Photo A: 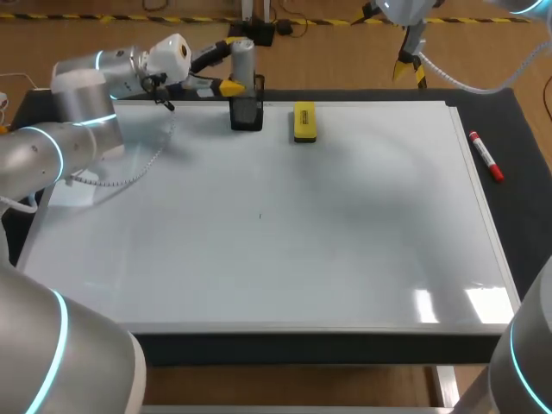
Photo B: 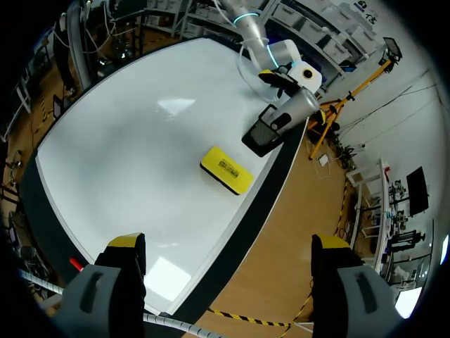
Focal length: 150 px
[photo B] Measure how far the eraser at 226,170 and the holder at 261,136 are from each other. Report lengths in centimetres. 11.3 centimetres.
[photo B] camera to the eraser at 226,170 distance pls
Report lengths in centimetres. 30.1 centimetres.
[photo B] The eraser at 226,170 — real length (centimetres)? 11.2 centimetres.
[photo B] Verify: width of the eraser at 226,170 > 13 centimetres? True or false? False.
